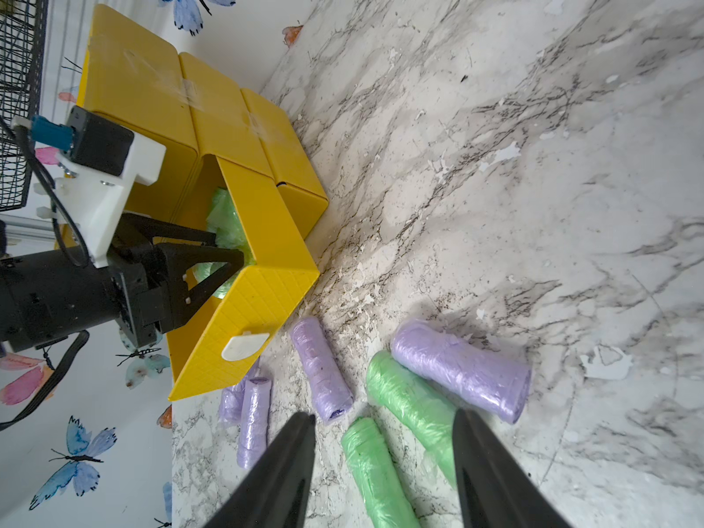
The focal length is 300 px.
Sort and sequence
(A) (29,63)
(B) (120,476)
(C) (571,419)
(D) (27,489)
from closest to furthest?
(C) (571,419), (A) (29,63), (D) (27,489), (B) (120,476)

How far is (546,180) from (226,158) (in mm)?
273

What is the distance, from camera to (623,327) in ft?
0.543

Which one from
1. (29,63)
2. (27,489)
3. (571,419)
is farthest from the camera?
(27,489)

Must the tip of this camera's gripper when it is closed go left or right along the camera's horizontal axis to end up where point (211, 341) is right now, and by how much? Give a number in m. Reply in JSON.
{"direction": "left", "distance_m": 0.126}

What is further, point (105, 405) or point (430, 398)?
point (105, 405)

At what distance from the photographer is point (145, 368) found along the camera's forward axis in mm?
772

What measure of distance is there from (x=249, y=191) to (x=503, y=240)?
22.2 cm

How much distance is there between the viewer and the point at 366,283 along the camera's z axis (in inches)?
12.68

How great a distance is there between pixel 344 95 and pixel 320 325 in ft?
0.911

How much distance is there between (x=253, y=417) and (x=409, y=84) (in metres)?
0.425

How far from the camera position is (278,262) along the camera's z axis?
0.236 meters

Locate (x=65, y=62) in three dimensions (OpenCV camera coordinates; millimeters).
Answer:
(-427, -281, 479)

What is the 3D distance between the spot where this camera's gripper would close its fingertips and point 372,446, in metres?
0.200

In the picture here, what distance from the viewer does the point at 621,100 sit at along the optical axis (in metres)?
0.177

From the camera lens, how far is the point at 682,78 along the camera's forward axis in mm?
158

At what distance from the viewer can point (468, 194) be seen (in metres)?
0.247

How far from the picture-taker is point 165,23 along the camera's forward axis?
45.6 centimetres

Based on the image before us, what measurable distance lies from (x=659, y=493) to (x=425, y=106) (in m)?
0.315

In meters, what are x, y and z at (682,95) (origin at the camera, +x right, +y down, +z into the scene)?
(0.195, -0.093, 0.157)

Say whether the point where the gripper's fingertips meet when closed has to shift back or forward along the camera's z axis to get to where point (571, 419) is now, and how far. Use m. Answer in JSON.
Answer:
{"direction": "forward", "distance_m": 0.084}

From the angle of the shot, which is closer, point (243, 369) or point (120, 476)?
point (243, 369)

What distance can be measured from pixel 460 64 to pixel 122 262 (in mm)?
310

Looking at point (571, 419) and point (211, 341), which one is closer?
point (571, 419)

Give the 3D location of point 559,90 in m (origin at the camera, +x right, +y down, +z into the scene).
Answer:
(0.153, -0.119, 0.204)

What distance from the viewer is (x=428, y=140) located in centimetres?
28.3

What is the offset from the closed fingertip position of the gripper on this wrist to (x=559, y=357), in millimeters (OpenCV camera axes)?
(131, 8, 92)
